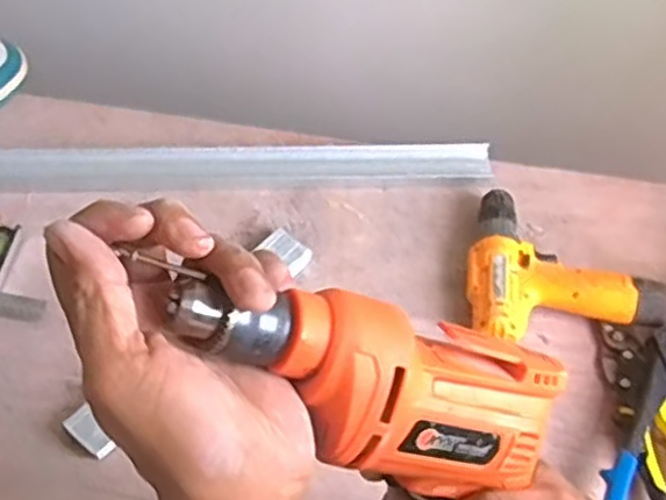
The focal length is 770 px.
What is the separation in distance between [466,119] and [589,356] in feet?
1.83

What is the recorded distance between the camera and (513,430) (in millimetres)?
375

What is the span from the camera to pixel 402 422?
0.35 m

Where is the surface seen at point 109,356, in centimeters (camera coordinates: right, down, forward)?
(-8.2, 3.9, 28.2)

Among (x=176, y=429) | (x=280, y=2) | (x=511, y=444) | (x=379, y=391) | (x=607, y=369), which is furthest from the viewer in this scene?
(x=280, y=2)

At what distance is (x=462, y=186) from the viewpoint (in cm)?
94.6

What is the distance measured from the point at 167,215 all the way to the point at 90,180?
63.6cm

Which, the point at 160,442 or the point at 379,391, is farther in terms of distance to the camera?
the point at 379,391

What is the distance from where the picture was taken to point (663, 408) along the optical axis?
2.576ft

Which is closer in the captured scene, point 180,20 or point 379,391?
point 379,391

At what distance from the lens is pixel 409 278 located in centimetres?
88.2

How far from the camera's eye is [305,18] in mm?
1164

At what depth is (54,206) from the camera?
2.922 ft

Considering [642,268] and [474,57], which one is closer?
[642,268]

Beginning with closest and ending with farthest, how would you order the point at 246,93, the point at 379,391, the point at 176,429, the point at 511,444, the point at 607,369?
the point at 176,429
the point at 379,391
the point at 511,444
the point at 607,369
the point at 246,93

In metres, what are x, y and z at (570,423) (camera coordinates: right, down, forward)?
(0.243, 0.178, 0.805)

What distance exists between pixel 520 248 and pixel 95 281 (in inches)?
25.08

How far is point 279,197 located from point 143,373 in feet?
2.15

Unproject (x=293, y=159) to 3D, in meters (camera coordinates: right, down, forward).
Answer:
(-0.048, -0.110, 0.946)

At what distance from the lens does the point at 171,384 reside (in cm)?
28.4

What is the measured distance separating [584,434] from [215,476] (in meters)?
0.60

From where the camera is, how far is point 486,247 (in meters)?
0.86

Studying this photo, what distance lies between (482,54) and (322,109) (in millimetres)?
275
